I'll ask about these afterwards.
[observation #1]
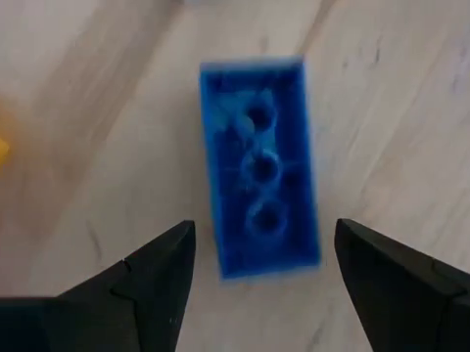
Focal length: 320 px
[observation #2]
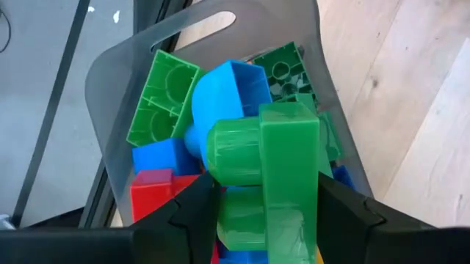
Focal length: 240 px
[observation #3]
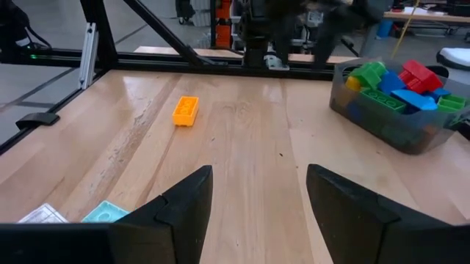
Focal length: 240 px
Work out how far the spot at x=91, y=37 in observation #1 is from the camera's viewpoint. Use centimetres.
11.5 cm.
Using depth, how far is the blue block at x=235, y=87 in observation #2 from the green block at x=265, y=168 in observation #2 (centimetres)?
5.3 cm.
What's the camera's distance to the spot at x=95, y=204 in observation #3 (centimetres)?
27.5 cm.
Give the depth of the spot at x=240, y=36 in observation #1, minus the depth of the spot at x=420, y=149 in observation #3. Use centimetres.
-23.6 cm.
